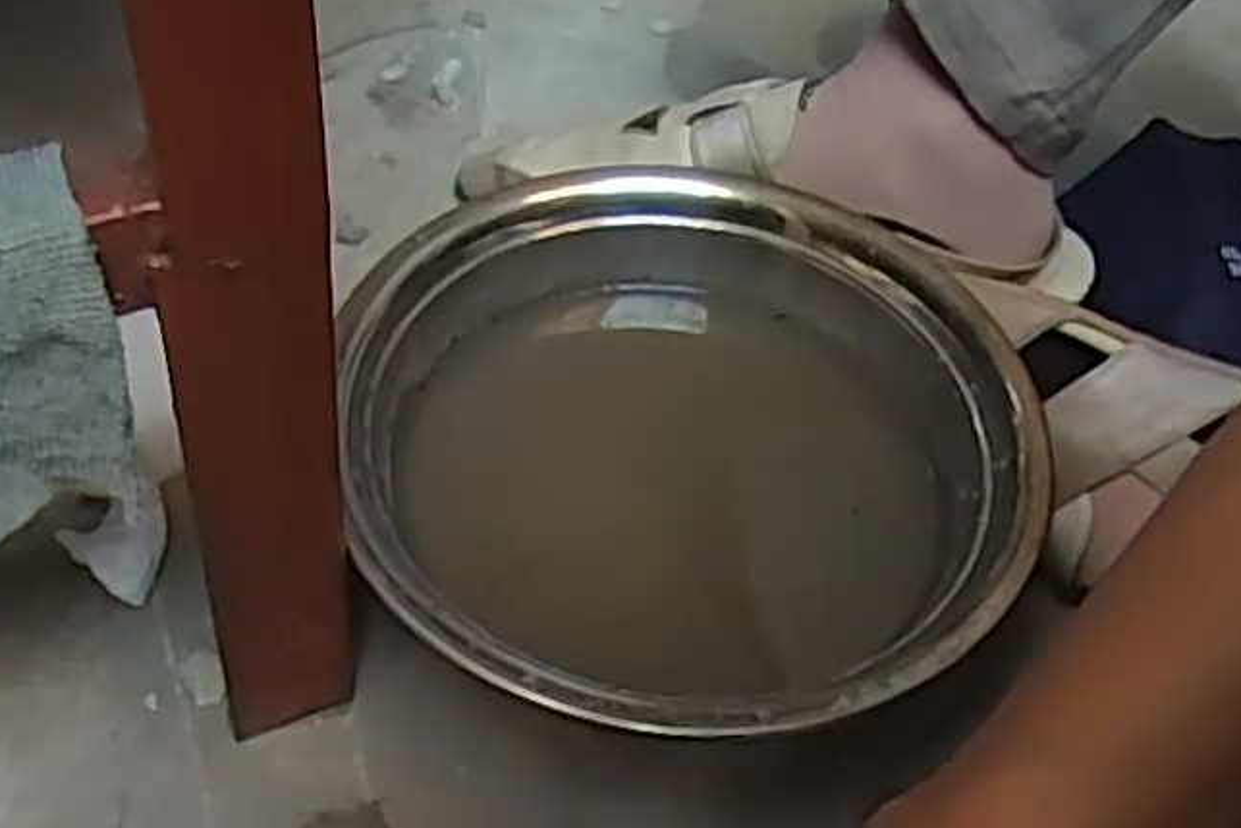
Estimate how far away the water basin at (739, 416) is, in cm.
45.5
